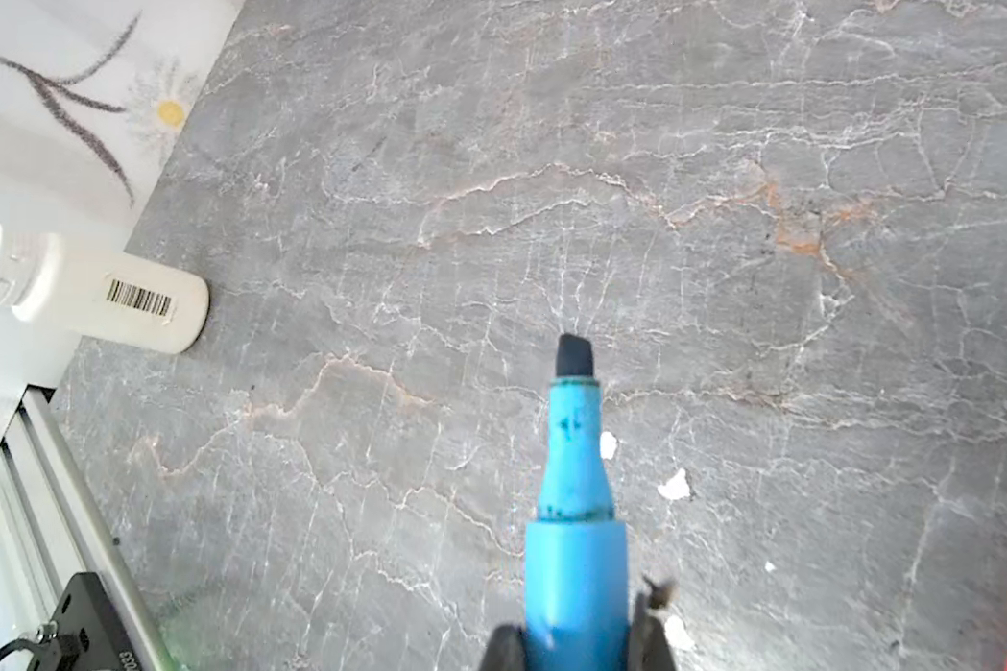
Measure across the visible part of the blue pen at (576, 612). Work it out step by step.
True size ≈ 1.3 cm
Edges: (525, 614), (626, 612)
Size in the image = √((626 − 525)² + (614 − 612)²) = 101 px
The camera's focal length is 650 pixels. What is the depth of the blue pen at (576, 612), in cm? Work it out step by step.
Depth = focal length × true size ÷ size in the image = 650 × 1.3 ÷ 101 = 8.4 cm
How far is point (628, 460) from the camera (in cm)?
22.4
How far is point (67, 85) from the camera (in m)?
0.483
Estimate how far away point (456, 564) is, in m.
0.251
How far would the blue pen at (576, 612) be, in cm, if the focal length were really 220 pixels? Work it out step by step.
Depth = focal length × true size ÷ size in the image = 220 × 1.3 ÷ 101 = 2.8 cm
